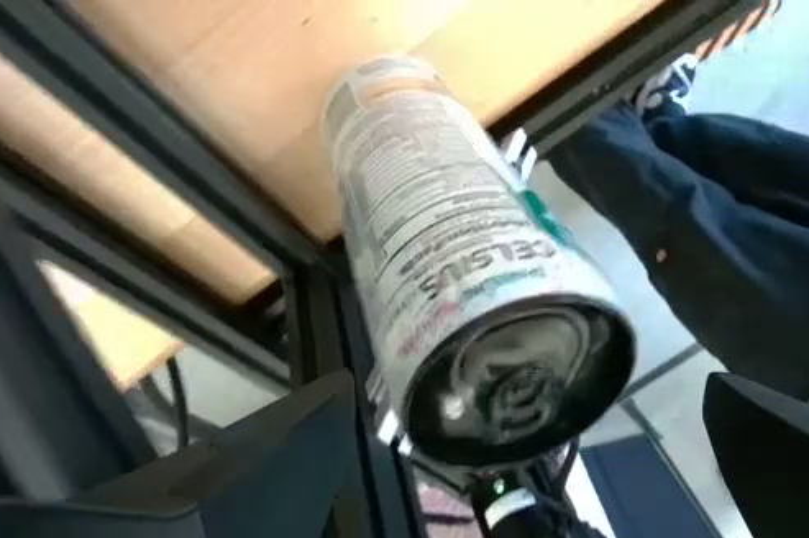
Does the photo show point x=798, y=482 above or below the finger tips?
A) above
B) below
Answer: B) below
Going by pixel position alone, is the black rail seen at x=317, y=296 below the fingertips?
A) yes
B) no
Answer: B) no
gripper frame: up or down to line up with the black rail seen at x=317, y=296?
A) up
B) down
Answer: B) down
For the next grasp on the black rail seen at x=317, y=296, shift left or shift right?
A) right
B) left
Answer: B) left
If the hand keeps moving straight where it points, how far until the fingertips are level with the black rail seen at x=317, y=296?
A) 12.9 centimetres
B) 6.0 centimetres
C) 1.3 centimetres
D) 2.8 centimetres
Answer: A) 12.9 centimetres
